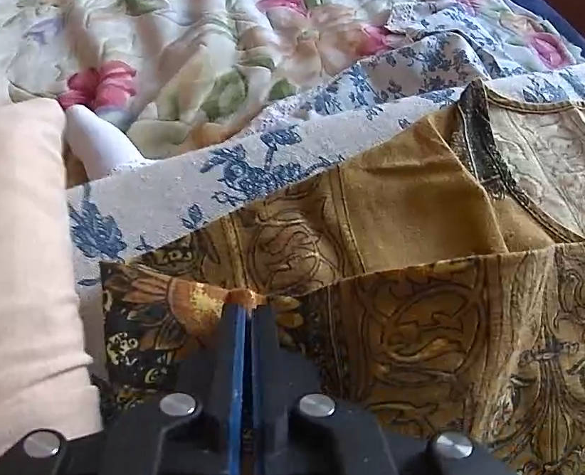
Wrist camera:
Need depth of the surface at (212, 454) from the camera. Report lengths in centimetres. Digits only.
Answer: 6.9
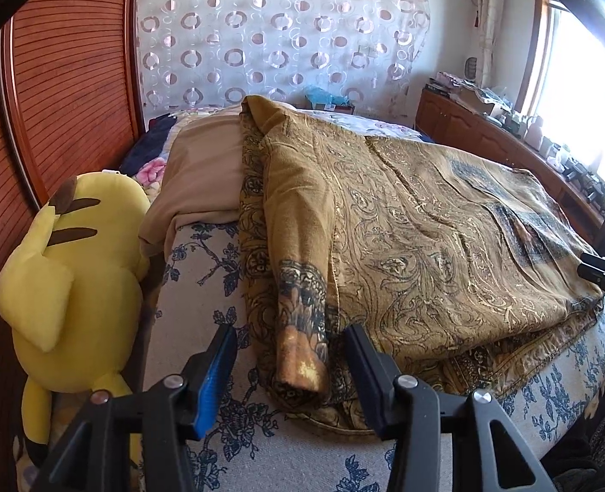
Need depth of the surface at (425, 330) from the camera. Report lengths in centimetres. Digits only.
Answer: 12.4
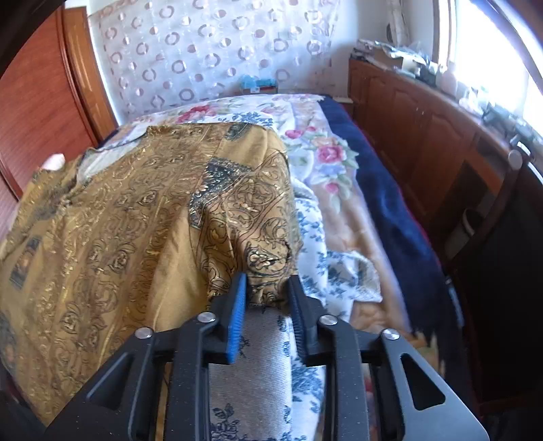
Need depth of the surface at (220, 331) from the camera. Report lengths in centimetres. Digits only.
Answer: 7.0
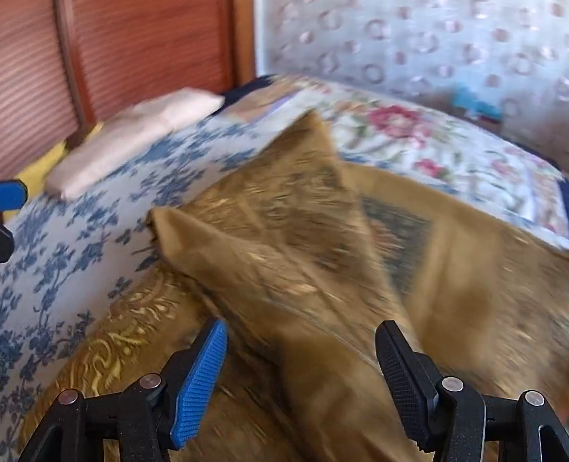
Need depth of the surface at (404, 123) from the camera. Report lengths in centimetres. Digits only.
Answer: 99.1
